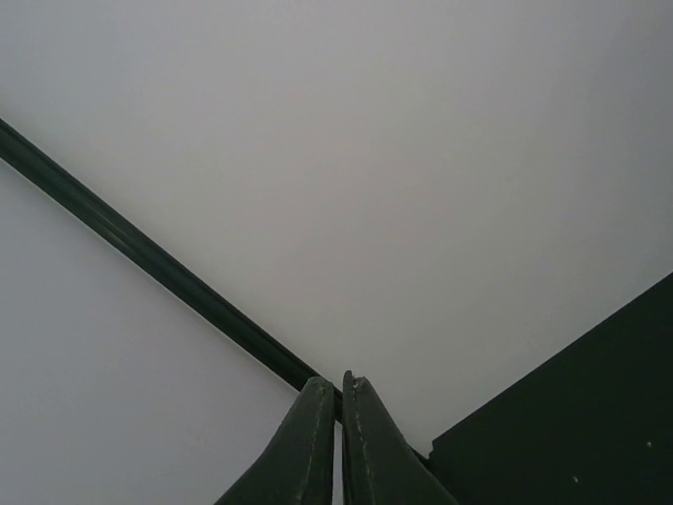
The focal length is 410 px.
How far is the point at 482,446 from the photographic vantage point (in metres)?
0.591

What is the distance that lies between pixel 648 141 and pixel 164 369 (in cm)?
63.4

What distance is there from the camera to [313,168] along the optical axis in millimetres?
537

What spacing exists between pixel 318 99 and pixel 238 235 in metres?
0.215

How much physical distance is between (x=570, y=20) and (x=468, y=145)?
0.166 meters

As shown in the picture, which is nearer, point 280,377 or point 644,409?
point 644,409

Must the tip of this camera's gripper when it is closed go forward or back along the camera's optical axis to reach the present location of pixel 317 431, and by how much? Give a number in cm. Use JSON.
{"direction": "back", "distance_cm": 2.8}

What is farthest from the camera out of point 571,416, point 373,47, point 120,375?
point 571,416

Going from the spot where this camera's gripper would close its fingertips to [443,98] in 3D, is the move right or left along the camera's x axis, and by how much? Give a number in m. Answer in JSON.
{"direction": "right", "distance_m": 0.124}

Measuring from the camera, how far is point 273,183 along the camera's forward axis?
55.0cm

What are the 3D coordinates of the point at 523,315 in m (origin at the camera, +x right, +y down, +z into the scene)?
(0.262, 0.085, 0.583)

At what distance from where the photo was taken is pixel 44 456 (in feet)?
1.119

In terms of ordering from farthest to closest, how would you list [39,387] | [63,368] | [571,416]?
[571,416], [63,368], [39,387]

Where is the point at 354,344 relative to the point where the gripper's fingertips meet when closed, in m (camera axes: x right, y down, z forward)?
(0.025, 0.103, 0.536)

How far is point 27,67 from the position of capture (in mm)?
525

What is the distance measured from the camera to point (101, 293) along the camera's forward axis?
19.81 inches

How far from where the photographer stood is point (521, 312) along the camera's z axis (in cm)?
58.2

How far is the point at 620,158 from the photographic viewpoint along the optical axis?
0.494 meters

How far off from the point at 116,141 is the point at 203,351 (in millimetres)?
306

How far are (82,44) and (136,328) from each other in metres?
0.359

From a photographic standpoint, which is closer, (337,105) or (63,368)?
(63,368)

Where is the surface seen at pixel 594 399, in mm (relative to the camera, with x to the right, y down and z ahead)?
(315, 177, 502)

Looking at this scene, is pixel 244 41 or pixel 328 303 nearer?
pixel 244 41

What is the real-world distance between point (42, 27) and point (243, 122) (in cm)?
27.0

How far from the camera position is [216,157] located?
0.544 metres

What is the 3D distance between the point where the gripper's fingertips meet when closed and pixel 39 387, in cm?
40.2

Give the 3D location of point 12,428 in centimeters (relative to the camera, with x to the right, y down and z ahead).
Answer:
(-27.1, 14.4, 33.9)
